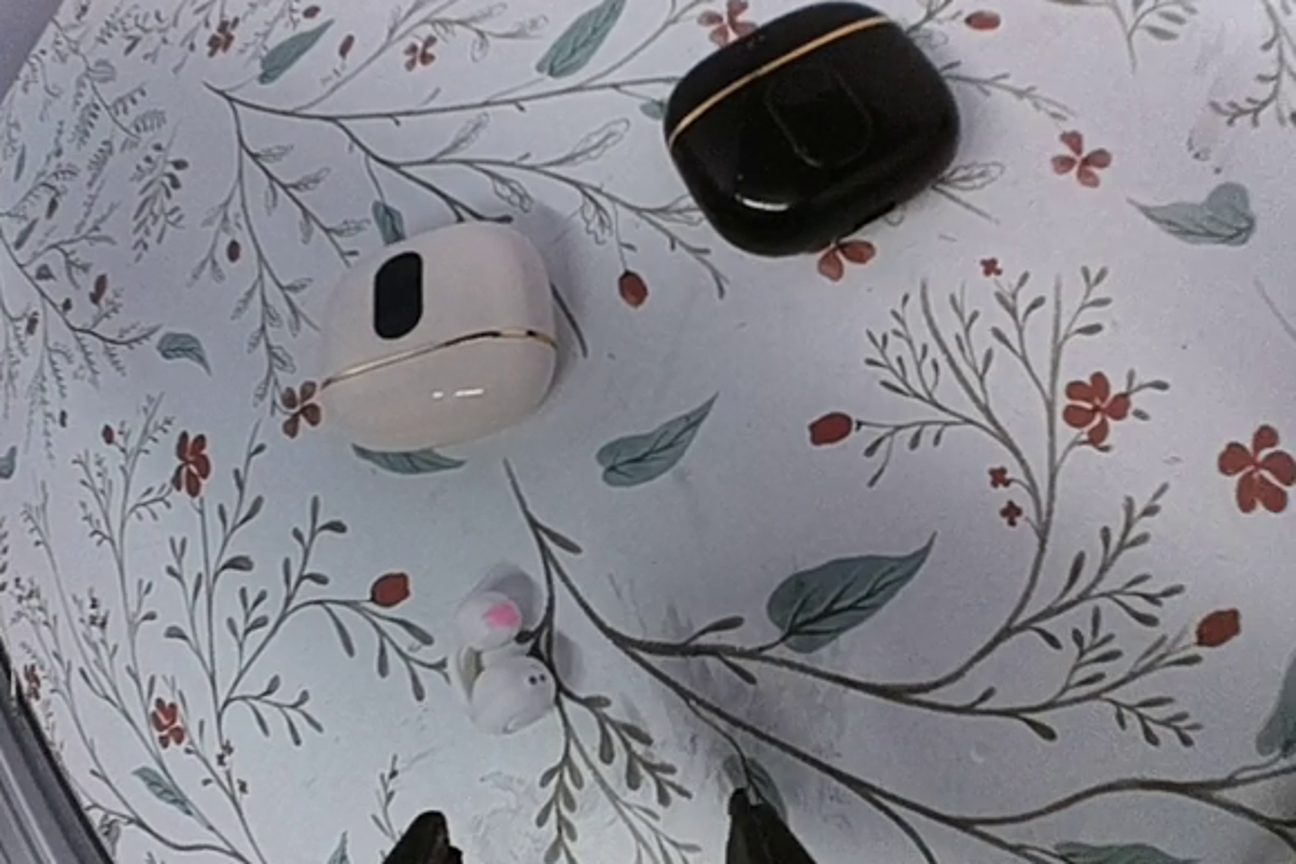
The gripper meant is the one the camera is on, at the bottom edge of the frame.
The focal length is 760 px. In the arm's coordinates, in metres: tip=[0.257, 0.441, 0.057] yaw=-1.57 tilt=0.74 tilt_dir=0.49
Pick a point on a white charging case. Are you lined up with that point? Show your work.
White charging case: pixel (437, 343)
Spot straight below the gripper: (688, 771)
Error right in the image ≈ -0.038 m
Error up in the image ≈ 0.081 m
Image right, in the arm's axes = (cos(yaw), sin(yaw)) = (cos(-1.57), sin(-1.57)) = (0.001, -1.000)
Image up, in the arm's axes = (-sin(yaw), cos(yaw)) = (1.000, 0.001)
Move = error right × image right + error up × image up = -0.038 × (0.001, -1.000) + 0.081 × (1.000, 0.001) = (0.081, 0.038) m
Goal = tip + move = (0.257, 0.441) + (0.081, 0.038) = (0.338, 0.479) m
Distance to move = √(0.081² + 0.038²) = 0.089 m
Lined up (within 0.02 m)? 0.089 ≥ 0.02, so no
